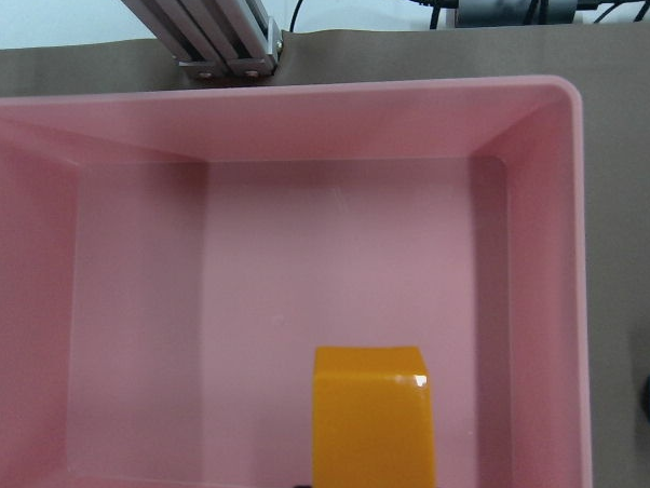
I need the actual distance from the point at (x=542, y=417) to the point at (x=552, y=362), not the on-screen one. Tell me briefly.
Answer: Straight line: 34 millimeters.
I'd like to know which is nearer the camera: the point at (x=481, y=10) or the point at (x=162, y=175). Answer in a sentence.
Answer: It looks like the point at (x=162, y=175) is nearer.
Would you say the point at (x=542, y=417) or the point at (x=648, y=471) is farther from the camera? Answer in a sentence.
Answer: I think the point at (x=648, y=471).
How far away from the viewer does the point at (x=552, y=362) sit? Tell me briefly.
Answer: Somewhere near 244 millimeters.
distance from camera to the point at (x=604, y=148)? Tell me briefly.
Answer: 317 millimeters.
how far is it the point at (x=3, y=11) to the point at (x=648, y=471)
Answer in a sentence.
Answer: That's roughly 687 millimeters.
